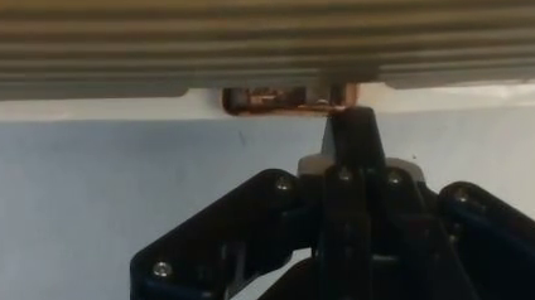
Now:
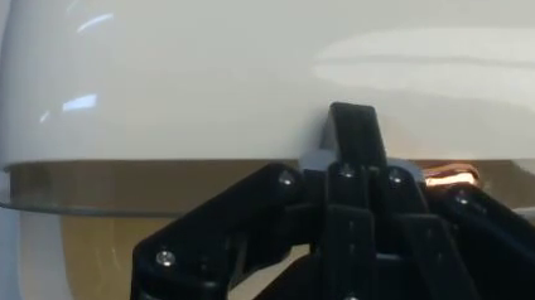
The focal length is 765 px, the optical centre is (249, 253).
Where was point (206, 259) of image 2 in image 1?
moved
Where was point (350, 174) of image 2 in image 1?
moved
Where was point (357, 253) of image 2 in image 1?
moved
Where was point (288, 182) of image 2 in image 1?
moved
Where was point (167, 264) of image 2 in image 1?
moved
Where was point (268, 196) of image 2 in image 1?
moved
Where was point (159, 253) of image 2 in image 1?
moved
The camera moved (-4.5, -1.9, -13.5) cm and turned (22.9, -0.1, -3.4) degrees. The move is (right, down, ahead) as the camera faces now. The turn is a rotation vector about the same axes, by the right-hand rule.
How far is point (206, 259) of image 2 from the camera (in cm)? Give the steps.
In image 1: it moved, so can't triangulate
Depth ≈ 15.7 cm
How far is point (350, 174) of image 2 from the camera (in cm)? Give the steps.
In image 1: it moved, so can't triangulate
Depth ≈ 17.9 cm
